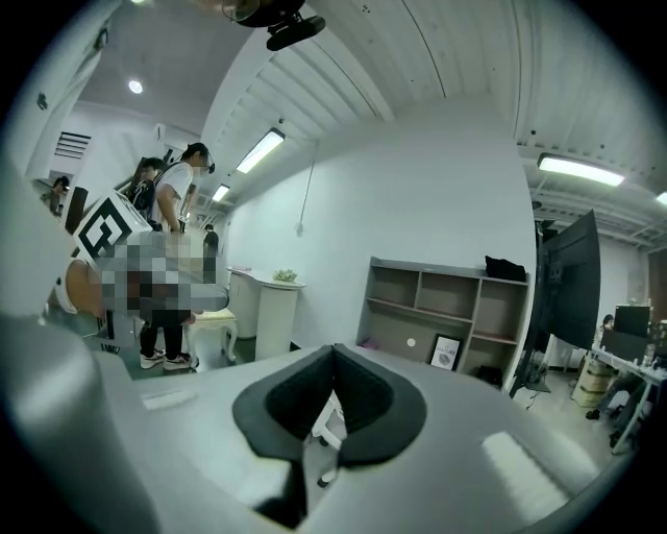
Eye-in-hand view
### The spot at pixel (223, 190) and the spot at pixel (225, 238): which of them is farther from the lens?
The spot at pixel (225, 238).

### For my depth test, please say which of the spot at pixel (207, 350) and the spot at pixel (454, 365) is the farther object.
The spot at pixel (207, 350).

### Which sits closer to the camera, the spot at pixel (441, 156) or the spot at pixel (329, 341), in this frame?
The spot at pixel (441, 156).

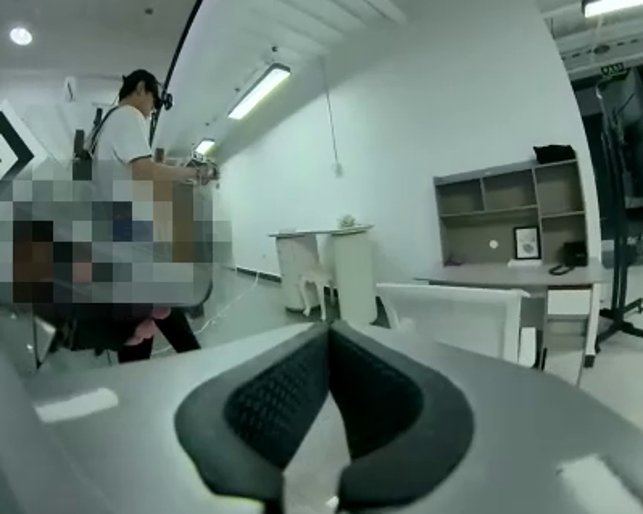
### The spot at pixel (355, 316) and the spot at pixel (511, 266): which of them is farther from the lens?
The spot at pixel (355, 316).

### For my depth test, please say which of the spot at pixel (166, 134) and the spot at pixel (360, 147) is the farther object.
The spot at pixel (166, 134).

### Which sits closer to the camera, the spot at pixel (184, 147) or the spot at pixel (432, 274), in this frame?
The spot at pixel (432, 274).

